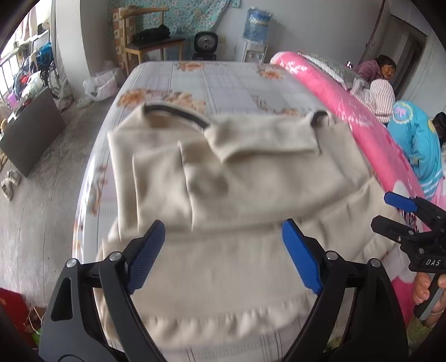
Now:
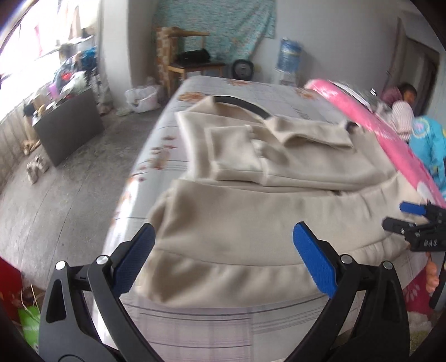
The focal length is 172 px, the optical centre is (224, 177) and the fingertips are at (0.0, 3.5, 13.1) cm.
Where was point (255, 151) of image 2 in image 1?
[186, 184]
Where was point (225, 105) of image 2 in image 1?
[157, 115]
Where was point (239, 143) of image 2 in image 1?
[167, 175]
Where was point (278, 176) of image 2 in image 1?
[208, 221]
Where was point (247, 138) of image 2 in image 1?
[178, 164]
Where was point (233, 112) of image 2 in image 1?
[169, 121]
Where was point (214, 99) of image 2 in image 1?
[144, 110]
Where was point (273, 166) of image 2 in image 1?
[203, 207]
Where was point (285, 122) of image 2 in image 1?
[228, 131]
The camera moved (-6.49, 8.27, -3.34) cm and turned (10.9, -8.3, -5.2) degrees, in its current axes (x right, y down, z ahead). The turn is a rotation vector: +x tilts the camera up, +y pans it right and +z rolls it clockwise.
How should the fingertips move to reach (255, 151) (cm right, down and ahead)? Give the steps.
Same point in image 1: (186, 184)
Lens distortion: small
Without the rotation = (186, 184) rotated by (-10.9, 8.3, 5.2) degrees = (209, 215)
Shift in y = 215 - 151 = 64 px
Pixels from centre = 215 - 177 = 38 px
Depth = (focal length * move down - pixels from centre * move ahead) / shift = (172 * 8.27 - 38 * (-3.34)) / 64 = (1422.44 - (-126.92)) / 64 = 1549.36 / 64 = 24.2 cm
Right of the camera: about 4.6 cm
Down from the camera: about -3.7 cm
From the fingertips = (right, down, depth) - fingertips = (4.6, -3.7, 24.2) - (0.0, 3.5, 13.1) = (4.6, -7.2, 11.1) cm
Would the fingertips close on that exact spot? no
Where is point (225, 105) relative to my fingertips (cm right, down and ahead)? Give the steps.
Same point in image 1: (157, 115)
Lens distortion: large, but it mostly cancels out here
Without the rotation = (157, 115) rotated by (-10.9, 8.3, 5.2) degrees = (191, 148)
Shift in y = 148 - 105 = 43 px
Pixels from centre = 148 - 177 = -29 px
Depth = (focal length * move down - pixels from centre * move ahead) / shift = (172 * 8.27 - (-29) * (-3.34)) / 43 = (1422.44 - 96.86) / 43 = 1325.58 / 43 = 30.8 cm
Right of the camera: about 0.2 cm
Down from the camera: about -13.8 cm
From the fingertips = (right, down, depth) - fingertips = (0.2, -13.8, 30.8) - (0.0, 3.5, 13.1) = (0.2, -17.3, 17.7) cm
Would the fingertips close on that exact spot? no
